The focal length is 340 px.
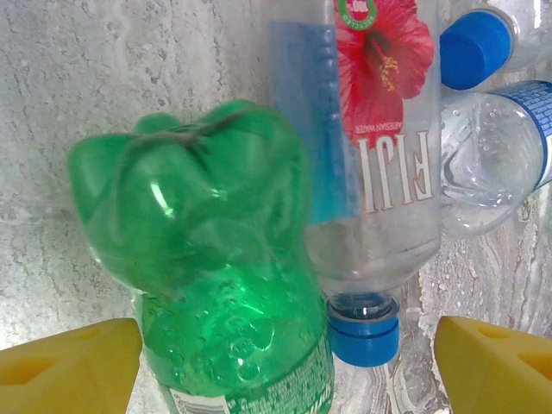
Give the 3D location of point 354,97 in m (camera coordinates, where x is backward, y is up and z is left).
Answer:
(-0.101, 0.033, -0.022)

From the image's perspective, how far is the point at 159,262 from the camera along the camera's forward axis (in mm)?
79

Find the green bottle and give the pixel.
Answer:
(216, 259)

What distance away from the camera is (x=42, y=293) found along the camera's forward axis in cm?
11.8

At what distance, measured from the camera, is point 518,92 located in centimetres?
15.2

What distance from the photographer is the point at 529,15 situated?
0.154 metres

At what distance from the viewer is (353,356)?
5.40 inches

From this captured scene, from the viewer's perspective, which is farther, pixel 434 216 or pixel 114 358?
pixel 434 216

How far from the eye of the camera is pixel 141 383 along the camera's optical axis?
137 mm

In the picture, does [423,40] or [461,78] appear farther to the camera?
[461,78]

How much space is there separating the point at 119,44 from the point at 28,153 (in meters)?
0.049

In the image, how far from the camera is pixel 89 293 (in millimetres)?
125

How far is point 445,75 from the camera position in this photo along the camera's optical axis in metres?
0.167

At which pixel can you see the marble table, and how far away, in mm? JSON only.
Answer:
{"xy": [78, 103], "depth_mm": 116}

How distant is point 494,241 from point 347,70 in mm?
194

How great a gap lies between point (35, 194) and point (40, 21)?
2.22 inches

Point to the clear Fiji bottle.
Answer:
[371, 172]

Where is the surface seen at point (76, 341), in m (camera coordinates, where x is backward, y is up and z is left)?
(-0.075, -0.030, 0.046)

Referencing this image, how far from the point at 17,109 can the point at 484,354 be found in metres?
0.148
